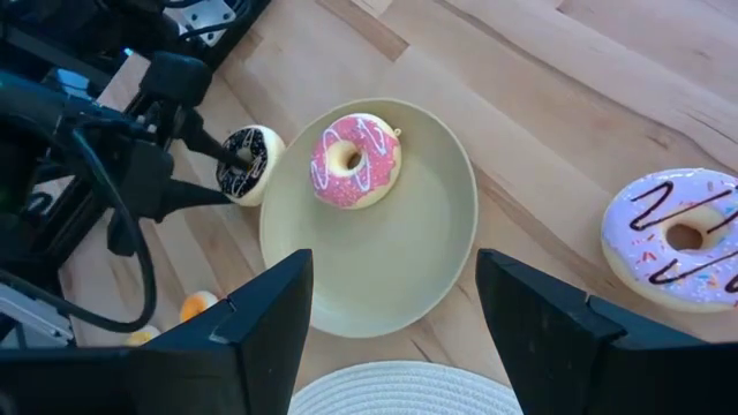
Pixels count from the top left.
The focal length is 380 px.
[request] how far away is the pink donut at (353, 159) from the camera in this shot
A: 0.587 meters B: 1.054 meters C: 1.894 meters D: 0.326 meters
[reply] D
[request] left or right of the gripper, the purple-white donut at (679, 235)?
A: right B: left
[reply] A
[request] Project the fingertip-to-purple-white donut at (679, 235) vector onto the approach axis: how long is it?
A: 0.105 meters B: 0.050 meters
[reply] A
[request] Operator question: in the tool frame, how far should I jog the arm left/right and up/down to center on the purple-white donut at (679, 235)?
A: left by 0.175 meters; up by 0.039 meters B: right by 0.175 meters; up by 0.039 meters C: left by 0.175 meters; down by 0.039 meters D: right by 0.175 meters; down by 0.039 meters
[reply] D
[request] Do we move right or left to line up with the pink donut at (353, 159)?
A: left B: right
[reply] A
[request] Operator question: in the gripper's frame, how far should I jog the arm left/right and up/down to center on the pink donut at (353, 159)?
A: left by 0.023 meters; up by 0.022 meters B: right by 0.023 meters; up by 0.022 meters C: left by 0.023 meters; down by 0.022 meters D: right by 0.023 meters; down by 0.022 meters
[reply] C
